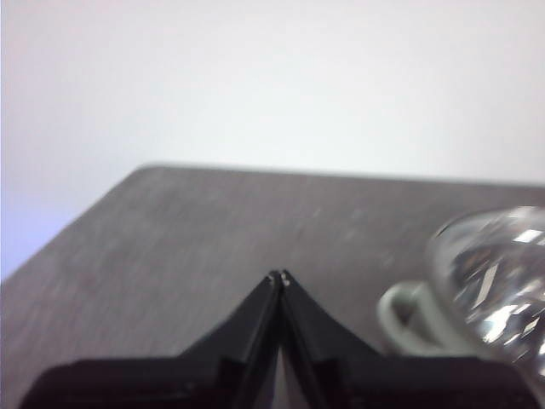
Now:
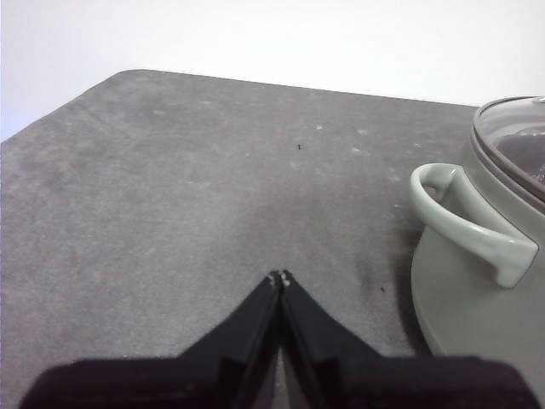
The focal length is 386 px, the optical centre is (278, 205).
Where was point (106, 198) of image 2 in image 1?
[132, 298]
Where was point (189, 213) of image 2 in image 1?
[203, 307]
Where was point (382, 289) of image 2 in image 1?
hidden
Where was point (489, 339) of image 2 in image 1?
out of view
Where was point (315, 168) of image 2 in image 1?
[313, 254]
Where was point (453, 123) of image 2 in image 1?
[438, 199]
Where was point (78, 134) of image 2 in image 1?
[106, 235]
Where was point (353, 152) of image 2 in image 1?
[348, 236]
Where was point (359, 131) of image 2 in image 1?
[353, 215]
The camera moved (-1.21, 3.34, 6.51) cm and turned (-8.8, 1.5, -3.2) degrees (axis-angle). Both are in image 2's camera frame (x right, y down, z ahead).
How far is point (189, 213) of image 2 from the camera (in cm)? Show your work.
In image 1: (203, 307)
Lens distortion: small
With the camera's turn undone = (203, 307) rotated by (8.8, -1.5, 3.2) degrees = (191, 242)
Parallax in y = 242 - 213 = 29 px
Pixels from centre = 242 - 205 = 37 px
Depth = (focal length * move down - pixels from centre * move ahead) / parallax = (386 * 3.34 - 37 * 6.51) / 29 = (1289.24 - 240.87) / 29 = 1048.37 / 29 = 36.2 cm
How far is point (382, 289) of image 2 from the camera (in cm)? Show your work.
In image 1: hidden, so can't triangulate
Estimated depth ~ 30.7 cm
